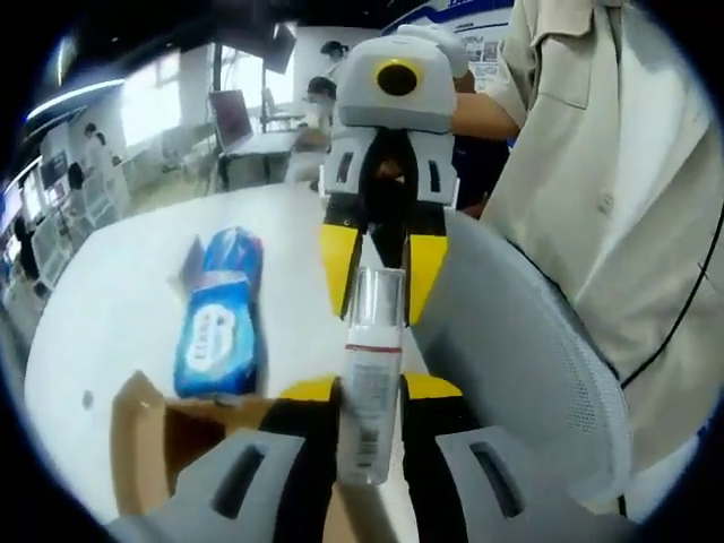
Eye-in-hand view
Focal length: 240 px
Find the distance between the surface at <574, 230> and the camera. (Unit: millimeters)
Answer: 168mm.
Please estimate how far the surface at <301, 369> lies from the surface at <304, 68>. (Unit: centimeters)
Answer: 420.0cm.
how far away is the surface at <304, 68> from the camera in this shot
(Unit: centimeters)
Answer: 267.4cm.
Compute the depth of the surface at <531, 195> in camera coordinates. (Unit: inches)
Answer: 8.7in.
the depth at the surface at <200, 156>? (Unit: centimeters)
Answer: 169.2cm.
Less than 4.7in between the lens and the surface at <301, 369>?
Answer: No.
